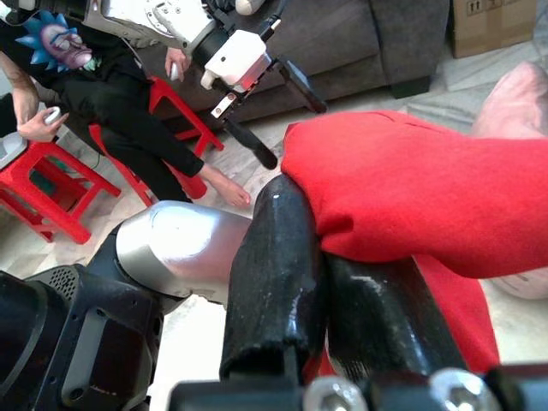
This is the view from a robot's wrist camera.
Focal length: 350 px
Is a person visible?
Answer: Yes.
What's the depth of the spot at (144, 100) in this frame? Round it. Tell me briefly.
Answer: Roughly 114 cm from the viewpoint.
